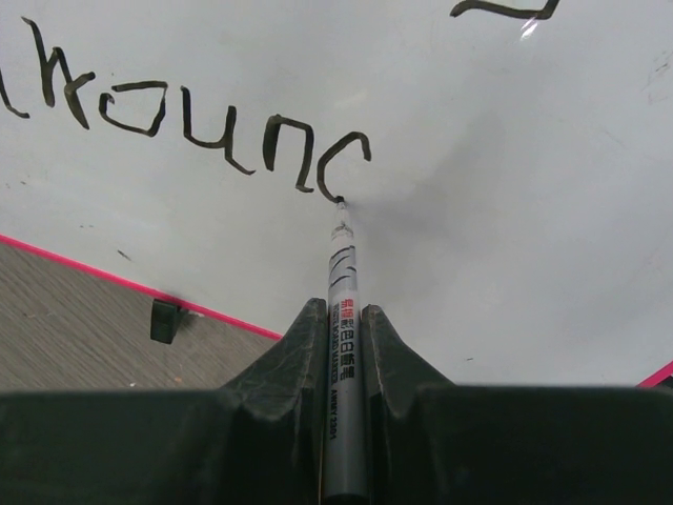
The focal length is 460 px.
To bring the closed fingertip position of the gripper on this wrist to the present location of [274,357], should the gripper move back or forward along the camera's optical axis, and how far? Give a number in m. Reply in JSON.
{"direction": "back", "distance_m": 0.051}

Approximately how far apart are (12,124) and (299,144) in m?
0.140

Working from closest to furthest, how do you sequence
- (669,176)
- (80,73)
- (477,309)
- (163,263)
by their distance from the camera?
(669,176) → (80,73) → (477,309) → (163,263)

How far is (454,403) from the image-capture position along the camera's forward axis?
0.112 feet

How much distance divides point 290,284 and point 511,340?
0.118 metres

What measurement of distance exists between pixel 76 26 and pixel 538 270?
209 mm

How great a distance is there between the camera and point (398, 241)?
204 mm

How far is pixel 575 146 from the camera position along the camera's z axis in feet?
0.515

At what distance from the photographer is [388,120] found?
0.168m

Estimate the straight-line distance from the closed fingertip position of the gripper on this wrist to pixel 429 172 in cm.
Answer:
6.8

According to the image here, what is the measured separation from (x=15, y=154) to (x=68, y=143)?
3.6 centimetres

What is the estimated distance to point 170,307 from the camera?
269 mm

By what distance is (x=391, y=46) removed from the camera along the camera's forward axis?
15.1 centimetres

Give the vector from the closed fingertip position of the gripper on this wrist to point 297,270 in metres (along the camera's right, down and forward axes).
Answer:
(-0.023, -0.010, 0.084)

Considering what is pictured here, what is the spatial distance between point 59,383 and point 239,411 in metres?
0.318

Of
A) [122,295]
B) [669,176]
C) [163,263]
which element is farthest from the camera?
[122,295]

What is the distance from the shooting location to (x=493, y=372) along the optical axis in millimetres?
248

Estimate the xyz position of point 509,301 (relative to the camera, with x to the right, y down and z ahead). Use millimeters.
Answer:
(82, 23, 211)

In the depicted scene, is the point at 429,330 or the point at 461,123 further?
the point at 429,330

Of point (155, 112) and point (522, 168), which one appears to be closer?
point (522, 168)

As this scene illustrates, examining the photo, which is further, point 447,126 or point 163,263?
point 163,263

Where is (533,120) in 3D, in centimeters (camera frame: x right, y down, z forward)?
(6.8, -4.6, 15.5)

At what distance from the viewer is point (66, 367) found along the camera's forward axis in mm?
300

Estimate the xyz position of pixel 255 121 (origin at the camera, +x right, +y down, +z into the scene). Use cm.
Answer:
(-3.2, -5.2, 18.2)

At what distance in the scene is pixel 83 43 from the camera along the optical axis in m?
0.178

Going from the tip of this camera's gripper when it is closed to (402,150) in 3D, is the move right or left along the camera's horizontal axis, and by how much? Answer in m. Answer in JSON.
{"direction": "right", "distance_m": 0.022}

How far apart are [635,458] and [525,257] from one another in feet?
0.570
